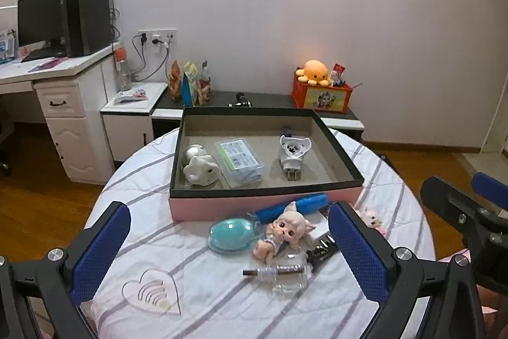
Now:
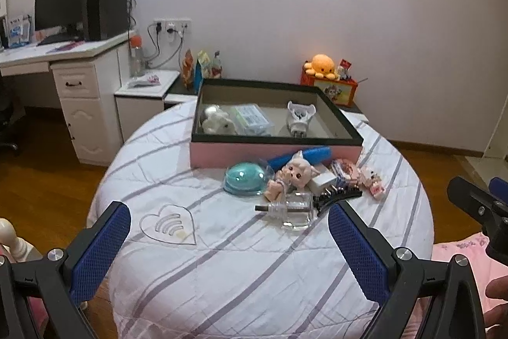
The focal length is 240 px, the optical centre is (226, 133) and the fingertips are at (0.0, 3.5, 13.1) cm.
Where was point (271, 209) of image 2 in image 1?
[260, 273]
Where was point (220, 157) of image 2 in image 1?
[203, 211]
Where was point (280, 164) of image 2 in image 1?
[270, 216]
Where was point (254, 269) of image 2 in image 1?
out of view
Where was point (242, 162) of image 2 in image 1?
[228, 218]
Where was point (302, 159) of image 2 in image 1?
[295, 213]
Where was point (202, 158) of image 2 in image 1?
[183, 213]
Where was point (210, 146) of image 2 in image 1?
[191, 201]
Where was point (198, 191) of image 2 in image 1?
[182, 251]
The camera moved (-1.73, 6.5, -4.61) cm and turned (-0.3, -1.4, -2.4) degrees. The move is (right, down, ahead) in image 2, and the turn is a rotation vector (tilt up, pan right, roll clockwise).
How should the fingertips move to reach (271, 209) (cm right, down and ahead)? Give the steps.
Same point in image 1: (260, 273)
Lens distortion: too large to triangulate
Depth ≈ 27.8 cm
Right of the camera ≈ 5.4 cm
Down from the camera ≈ 9.2 cm
From the fingertips = (right, down, depth) - fingertips = (5.4, 9.2, 27.8) - (0.0, 3.5, 13.1) = (5.4, 5.7, 14.7) cm
Between the fingers? no
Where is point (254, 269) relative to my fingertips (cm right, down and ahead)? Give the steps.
Same point in image 1: out of view, so can't triangulate
Depth ≈ 22.4 cm
Right of the camera ≈ 3.0 cm
Down from the camera ≈ 14.3 cm
From the fingertips = (right, down, depth) - fingertips = (3.0, 14.3, 22.4) - (0.0, 3.5, 13.1) = (3.0, 10.8, 9.3) cm
Between the fingers? no
